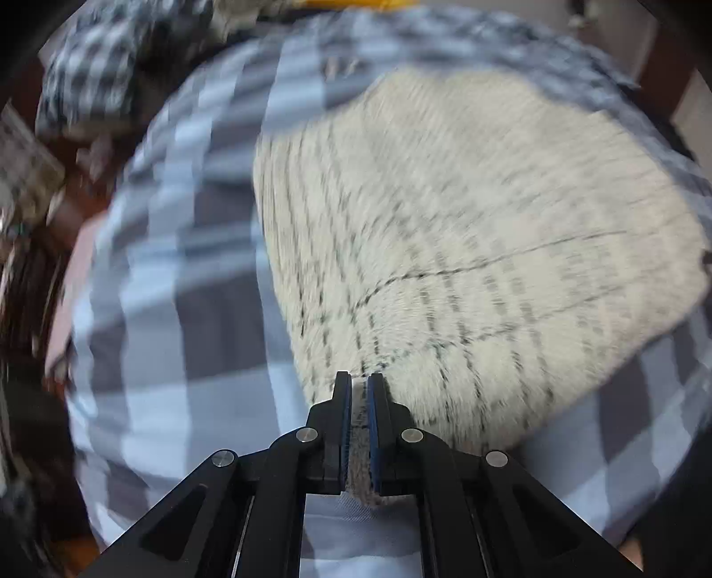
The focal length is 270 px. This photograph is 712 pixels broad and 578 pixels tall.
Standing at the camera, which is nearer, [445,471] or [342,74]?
[445,471]

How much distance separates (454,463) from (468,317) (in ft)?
0.256

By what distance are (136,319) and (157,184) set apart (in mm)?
201

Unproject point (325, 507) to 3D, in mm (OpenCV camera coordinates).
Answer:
(-24, 134, 148)

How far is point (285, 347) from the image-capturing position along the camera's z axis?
0.191 meters

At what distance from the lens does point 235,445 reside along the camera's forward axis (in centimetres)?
16.7

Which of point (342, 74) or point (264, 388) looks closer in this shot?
point (264, 388)

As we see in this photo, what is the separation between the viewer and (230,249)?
218 mm

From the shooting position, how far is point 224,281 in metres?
0.209

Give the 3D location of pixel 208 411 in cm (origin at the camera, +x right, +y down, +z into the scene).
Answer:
(-11.8, 8.0, 17.8)

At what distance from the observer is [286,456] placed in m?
0.068

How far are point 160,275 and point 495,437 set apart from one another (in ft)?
0.978

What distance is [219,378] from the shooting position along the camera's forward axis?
0.613 ft

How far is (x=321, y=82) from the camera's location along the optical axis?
12.15 inches

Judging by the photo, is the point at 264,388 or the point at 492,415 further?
the point at 264,388

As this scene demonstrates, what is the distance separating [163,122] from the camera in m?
0.347

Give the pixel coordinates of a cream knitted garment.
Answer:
(467, 248)

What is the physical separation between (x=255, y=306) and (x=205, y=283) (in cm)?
5.7
